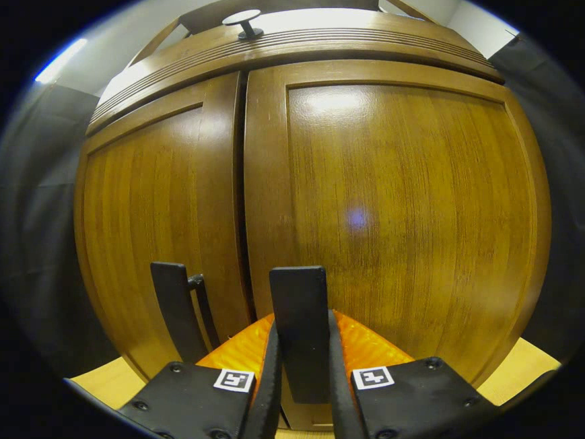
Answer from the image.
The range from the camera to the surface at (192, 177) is 15.1 cm.
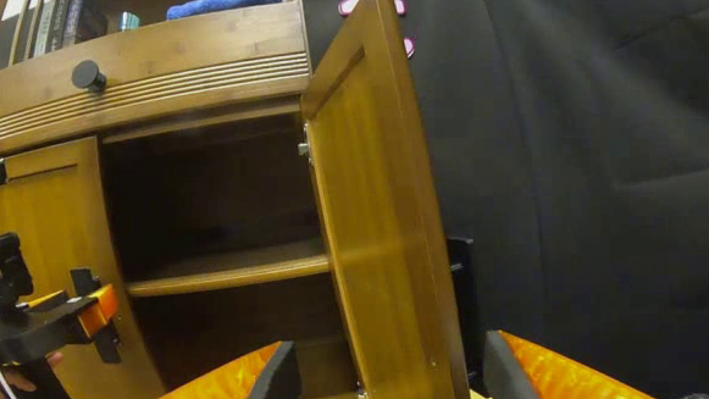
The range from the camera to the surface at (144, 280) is 47.9 cm.
